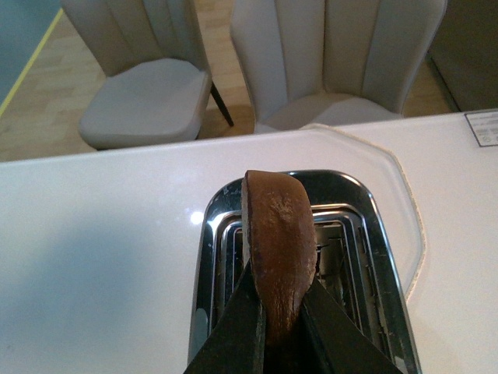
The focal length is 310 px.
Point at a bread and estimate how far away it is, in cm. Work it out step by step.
Location: (282, 241)
Edge pixels: (247, 258), (317, 255)
Span in the image = √((317 − 247)² + (258 − 255)²) = 70 px
Actual span ≈ 1.9 cm
Distance = focal length × actual span ÷ span in the image = 310 × 1.9 ÷ 70 = 8.4 cm
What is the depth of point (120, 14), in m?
1.111
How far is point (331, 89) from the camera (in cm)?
98.0
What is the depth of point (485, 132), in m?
0.486
